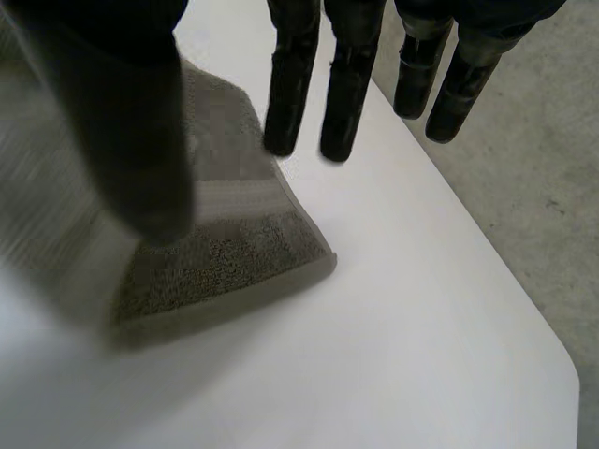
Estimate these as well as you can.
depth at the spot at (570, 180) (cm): 52.5
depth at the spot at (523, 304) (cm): 56.5
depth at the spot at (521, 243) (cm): 58.2
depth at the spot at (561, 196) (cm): 53.6
